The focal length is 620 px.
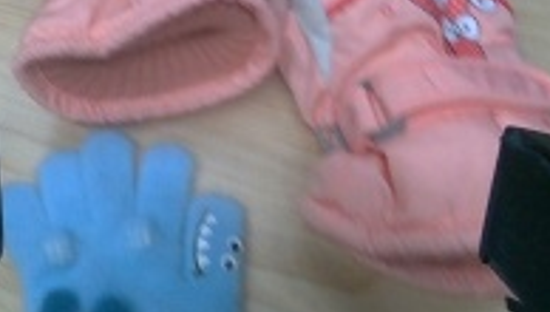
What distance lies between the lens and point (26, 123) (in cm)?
23.9

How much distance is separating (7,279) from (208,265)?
0.07 meters

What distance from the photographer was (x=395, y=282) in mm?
225

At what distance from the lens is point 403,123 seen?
0.667 feet

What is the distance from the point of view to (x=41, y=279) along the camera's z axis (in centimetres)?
20.4

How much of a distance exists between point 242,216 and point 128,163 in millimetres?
47

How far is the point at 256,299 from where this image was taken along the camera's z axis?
21.7cm

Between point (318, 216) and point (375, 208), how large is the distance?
0.02 metres

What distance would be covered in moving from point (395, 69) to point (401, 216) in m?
0.05

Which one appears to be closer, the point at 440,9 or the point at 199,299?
the point at 199,299

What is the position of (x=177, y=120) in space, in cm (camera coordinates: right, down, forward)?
(-4.0, -1.4, 24.6)

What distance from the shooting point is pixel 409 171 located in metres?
0.20

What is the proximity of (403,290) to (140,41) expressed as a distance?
127 millimetres

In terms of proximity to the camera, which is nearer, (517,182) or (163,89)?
(517,182)

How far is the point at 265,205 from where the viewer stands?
233mm

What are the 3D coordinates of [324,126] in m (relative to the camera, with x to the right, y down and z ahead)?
(0.017, -0.011, 0.225)

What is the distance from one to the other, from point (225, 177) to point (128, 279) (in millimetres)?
55

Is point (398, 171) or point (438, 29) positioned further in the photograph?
point (438, 29)

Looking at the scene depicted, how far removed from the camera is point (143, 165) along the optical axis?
0.23m

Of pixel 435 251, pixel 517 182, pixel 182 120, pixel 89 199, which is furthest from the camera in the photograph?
pixel 182 120

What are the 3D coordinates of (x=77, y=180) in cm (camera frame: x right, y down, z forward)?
(-7.3, 0.9, 22.3)

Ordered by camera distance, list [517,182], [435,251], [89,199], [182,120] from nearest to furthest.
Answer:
[517,182], [435,251], [89,199], [182,120]

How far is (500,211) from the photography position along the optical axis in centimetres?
9.5
